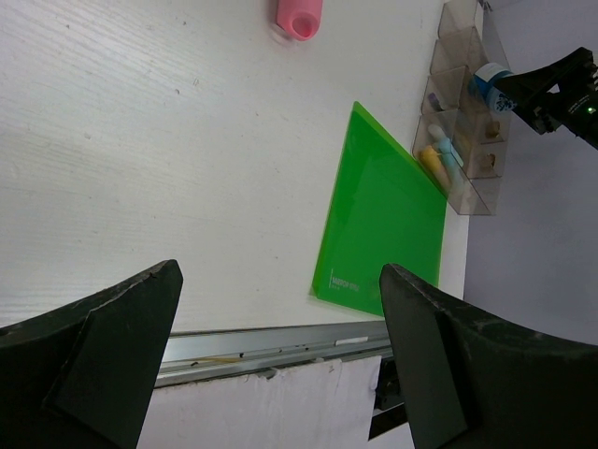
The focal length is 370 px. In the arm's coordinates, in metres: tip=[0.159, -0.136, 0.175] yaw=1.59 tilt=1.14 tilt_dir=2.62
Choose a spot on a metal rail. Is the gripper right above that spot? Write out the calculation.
Metal rail: at (281, 341)
Going straight down, the gripper lands at: (115, 252)
Offset right in the image ≈ 0.172 m
Offset up in the image ≈ -0.101 m
Image right, in the arm's axes = (cos(yaw), sin(yaw)) = (cos(1.59), sin(1.59)) = (-0.019, 1.000)
Image up, in the arm's axes = (-sin(yaw), cos(yaw)) = (-1.000, -0.019)
Move = offset right * image right + offset up * image up = 0.172 * (-0.019, 1.000) + (-0.101) * (-1.000, -0.019) = (0.098, 0.174) m
New position = tip + move = (0.159, -0.136) + (0.098, 0.174) = (0.257, 0.038) m
Distance to move = sqrt(0.098^2 + 0.174^2) = 0.200 m
Lined up (within 0.02 m)? 0.200 >= 0.02, so no
